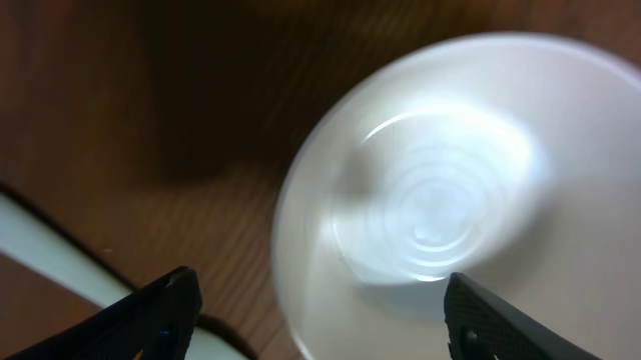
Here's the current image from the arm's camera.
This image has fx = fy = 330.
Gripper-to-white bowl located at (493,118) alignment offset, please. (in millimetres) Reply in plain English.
Roughly 70 millimetres to the right and 39 millimetres up.
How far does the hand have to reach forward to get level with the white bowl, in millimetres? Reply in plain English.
I'd say 56 millimetres.
